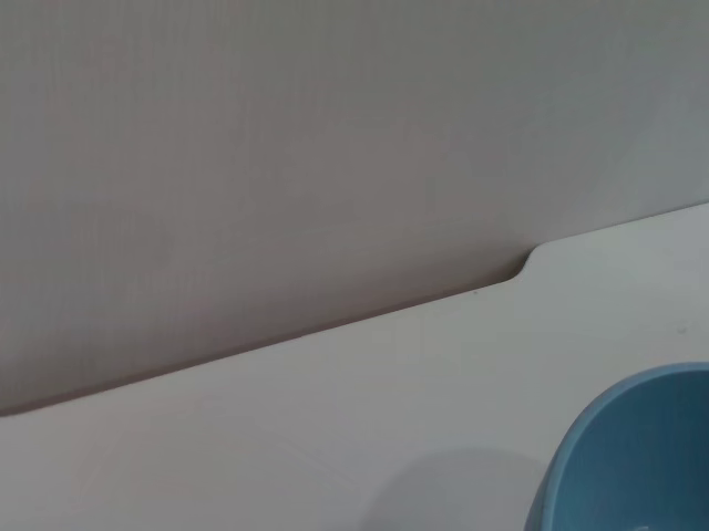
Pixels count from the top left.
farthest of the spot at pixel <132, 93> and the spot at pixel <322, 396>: the spot at pixel <322, 396>
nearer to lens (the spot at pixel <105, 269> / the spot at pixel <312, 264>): the spot at pixel <105, 269>
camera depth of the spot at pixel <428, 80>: 32.4 centimetres
